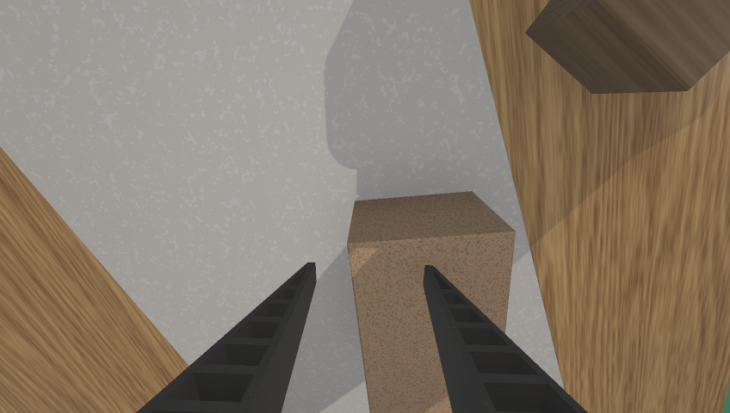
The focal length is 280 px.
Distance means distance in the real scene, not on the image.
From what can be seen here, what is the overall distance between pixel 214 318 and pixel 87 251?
0.326ft

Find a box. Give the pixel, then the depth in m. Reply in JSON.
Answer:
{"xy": [398, 293], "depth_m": 0.130}

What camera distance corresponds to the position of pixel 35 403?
0.258 meters

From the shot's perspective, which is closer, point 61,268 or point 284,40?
point 284,40

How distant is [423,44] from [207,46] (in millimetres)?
114

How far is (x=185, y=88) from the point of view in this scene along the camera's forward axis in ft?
0.506

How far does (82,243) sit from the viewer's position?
0.195m

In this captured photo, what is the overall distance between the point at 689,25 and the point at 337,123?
14.4cm

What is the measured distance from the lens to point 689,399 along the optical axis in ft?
0.765

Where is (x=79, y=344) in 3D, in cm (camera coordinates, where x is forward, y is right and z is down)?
(23.0, -23.5, 11.4)

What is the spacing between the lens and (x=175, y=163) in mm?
170

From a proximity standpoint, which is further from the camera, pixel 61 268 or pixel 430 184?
pixel 61 268

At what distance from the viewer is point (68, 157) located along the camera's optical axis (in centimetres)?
17.0

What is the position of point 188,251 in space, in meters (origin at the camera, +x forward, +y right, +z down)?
(0.192, -0.122, 0.031)

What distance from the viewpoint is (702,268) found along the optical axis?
7.43 inches

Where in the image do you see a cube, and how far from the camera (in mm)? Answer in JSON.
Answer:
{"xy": [634, 41], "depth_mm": 101}

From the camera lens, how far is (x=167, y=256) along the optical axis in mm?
194

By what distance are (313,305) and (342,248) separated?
53mm

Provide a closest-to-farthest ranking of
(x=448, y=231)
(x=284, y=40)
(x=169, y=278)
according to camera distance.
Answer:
(x=448, y=231), (x=284, y=40), (x=169, y=278)
